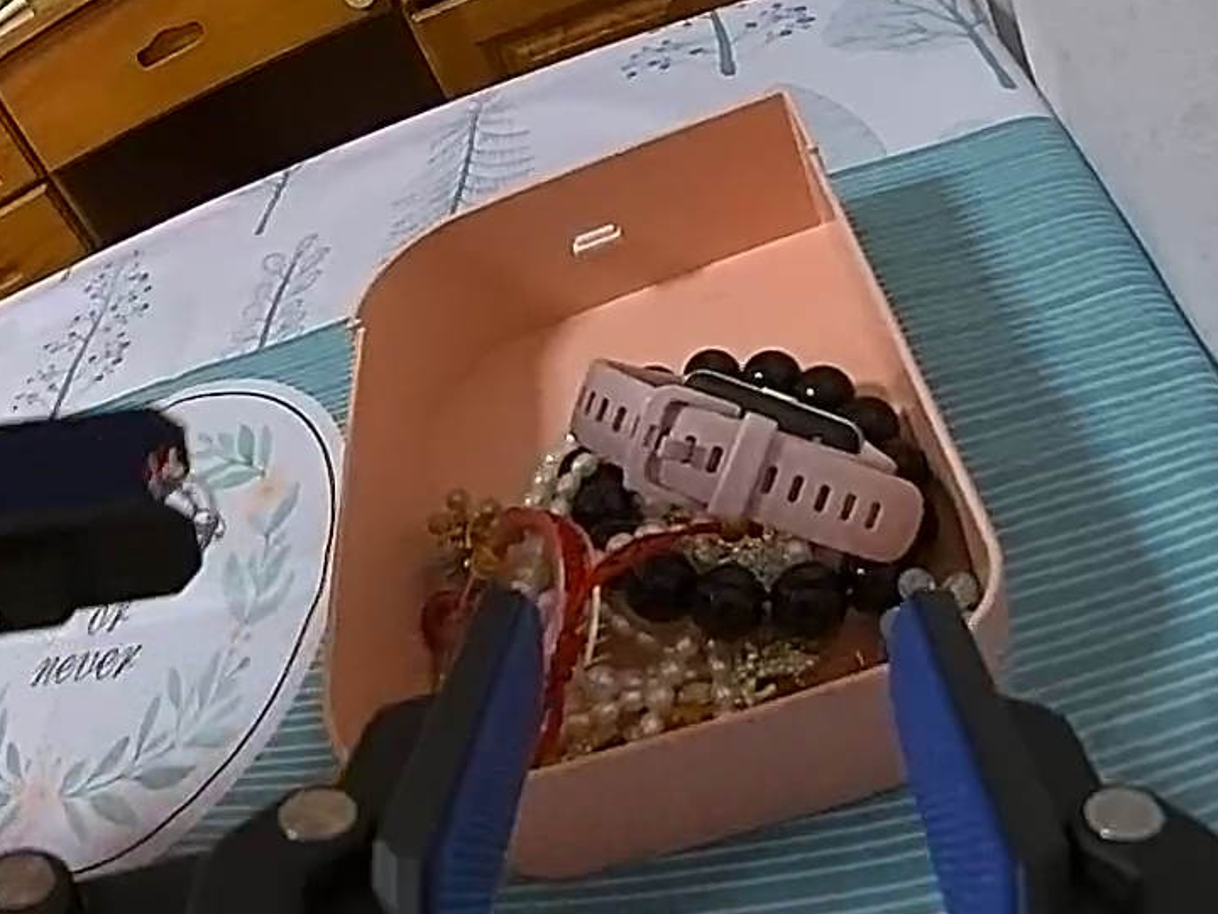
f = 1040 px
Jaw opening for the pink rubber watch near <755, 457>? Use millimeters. 20 millimeters or so.
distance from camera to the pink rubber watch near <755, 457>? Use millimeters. Estimated at 179 millimeters.
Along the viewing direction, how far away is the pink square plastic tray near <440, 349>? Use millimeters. Approximately 299 millimeters.
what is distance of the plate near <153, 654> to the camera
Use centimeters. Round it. Roughly 27 centimeters from the viewpoint.
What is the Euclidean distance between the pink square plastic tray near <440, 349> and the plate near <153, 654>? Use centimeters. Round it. Straight line: 13 centimeters.
